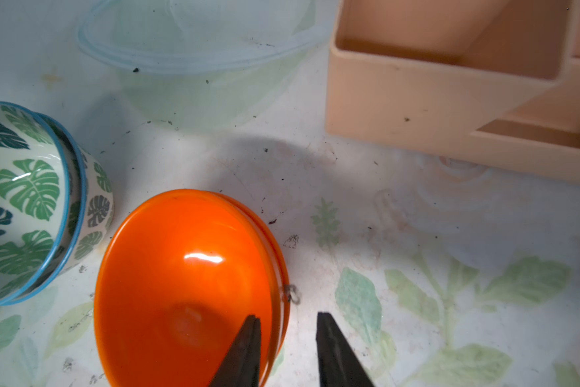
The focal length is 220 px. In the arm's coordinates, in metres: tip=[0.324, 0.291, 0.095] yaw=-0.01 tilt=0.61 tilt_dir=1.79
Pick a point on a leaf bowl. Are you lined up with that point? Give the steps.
Leaf bowl: pixel (22, 242)
Going straight down, the gripper lands at: (283, 321)
Offset right in the image: about -0.221 m
Offset up in the image: about 0.024 m
Image right, in the arm's axes = (cos(yaw), sin(yaw)) = (cos(-0.01), sin(-0.01)) = (1.000, -0.010)
Image up, in the arm's axes = (-sin(yaw), cos(yaw)) = (0.010, 1.000)
Move = offset right * image right + offset up * image up = -0.221 * (1.000, -0.010) + 0.024 * (0.010, 1.000) = (-0.221, 0.026) m
Target = tip + move = (0.324, 0.291) + (-0.221, 0.026) = (0.103, 0.317) m
Distance to move = sqrt((-0.221)^2 + 0.026^2) = 0.223 m
Lined up (within 0.02 m)? 0.223 >= 0.02, so no
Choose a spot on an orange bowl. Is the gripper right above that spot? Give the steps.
Orange bowl: pixel (192, 271)
Going straight down, the gripper lands at: (283, 321)
Offset right in the image: about -0.060 m
Offset up in the image: about 0.011 m
Image right, in the arm's axes = (cos(yaw), sin(yaw)) = (cos(-0.01), sin(-0.01)) = (1.000, -0.010)
Image up, in the arm's axes = (-sin(yaw), cos(yaw)) = (0.010, 1.000)
Move = offset right * image right + offset up * image up = -0.060 * (1.000, -0.010) + 0.011 * (0.010, 1.000) = (-0.060, 0.012) m
Target = tip + move = (0.324, 0.291) + (-0.060, 0.012) = (0.264, 0.303) m
Distance to move = sqrt((-0.060)^2 + 0.012^2) = 0.061 m
Lined up (within 0.02 m)? 0.061 >= 0.02, so no
